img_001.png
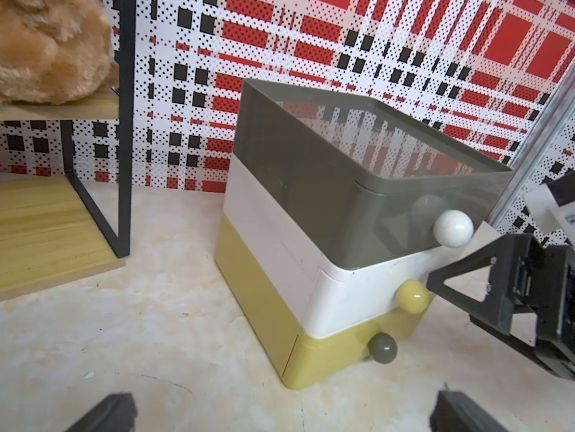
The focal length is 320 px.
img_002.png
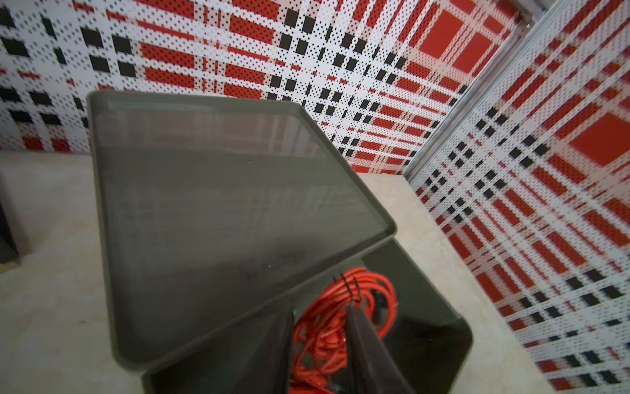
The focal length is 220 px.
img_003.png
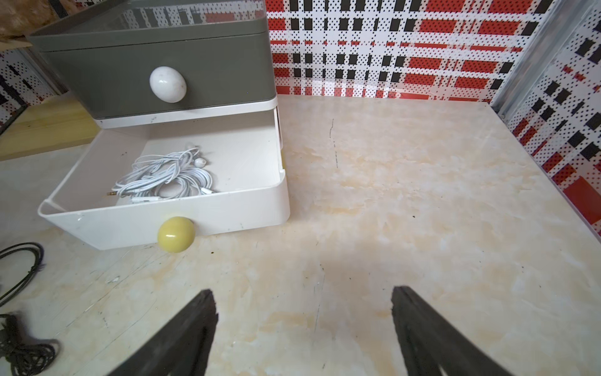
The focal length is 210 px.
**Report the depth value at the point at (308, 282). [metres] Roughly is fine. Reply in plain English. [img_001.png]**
The estimated depth of the point at (308, 282) from the camera is 0.26 m.

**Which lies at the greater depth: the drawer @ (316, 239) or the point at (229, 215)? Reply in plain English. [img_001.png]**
Of the drawer @ (316, 239) and the point at (229, 215), the camera is farther from the point at (229, 215).

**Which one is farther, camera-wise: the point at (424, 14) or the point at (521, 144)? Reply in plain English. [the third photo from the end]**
Between the point at (424, 14) and the point at (521, 144), the more distant from the lens is the point at (521, 144).

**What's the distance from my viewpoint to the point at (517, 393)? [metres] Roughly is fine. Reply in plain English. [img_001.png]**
The scene depth at the point at (517, 393) is 0.38 m.

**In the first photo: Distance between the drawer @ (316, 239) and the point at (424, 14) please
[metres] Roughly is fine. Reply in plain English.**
The distance of the drawer @ (316, 239) from the point at (424, 14) is about 0.48 m.

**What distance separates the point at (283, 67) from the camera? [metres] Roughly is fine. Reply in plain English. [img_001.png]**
Judging by eye, the point at (283, 67) is 0.53 m from the camera.

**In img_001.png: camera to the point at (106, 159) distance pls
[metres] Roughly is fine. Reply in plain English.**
The camera sees the point at (106, 159) at a depth of 0.52 m.

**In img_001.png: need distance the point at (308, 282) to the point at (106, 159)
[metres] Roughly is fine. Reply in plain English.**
A straight line from the point at (308, 282) to the point at (106, 159) would be 0.43 m long.

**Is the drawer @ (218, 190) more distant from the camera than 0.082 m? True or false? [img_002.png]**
true

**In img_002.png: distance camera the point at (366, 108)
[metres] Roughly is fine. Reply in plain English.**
The point at (366, 108) sits 0.54 m from the camera.

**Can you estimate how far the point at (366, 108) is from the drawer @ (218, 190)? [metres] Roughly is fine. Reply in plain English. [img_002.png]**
The actual distance between the drawer @ (218, 190) and the point at (366, 108) is close to 0.47 m.

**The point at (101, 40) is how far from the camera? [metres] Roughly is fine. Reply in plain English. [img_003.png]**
The point at (101, 40) lies at roughly 0.18 m from the camera.

